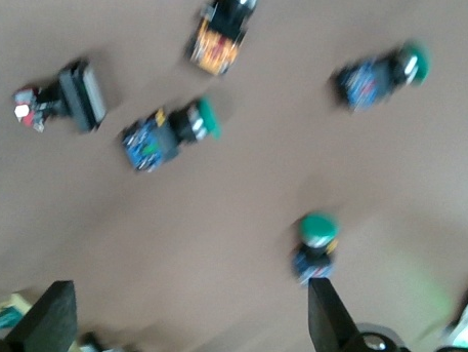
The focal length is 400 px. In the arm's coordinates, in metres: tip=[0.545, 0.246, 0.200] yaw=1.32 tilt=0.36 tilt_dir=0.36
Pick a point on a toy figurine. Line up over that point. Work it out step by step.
Toy figurine: at (217, 39)
Where the gripper would land: (156, 131)
Error right in the picture ~ 0.051 m
Error up in the picture ~ 0.071 m
Picture right, in the arm's axes = (cos(yaw), sin(yaw)) = (cos(1.32), sin(1.32)) = (0.248, 0.969)
Picture up, in the arm's axes = (-sin(yaw), cos(yaw)) = (-0.969, 0.248)
Move = error right * picture right + error up * picture up = 0.051 * (0.248, 0.969) + 0.071 * (-0.969, 0.248) = (-0.056, 0.067) m
Target = tip + move = (0.545, 0.246) + (-0.056, 0.067) = (0.489, 0.313) m
Distance to move = sqrt((-0.056)**2 + 0.067**2) = 0.087 m
Already lined up (within 0.02 m)? 0.087 >= 0.02, so no
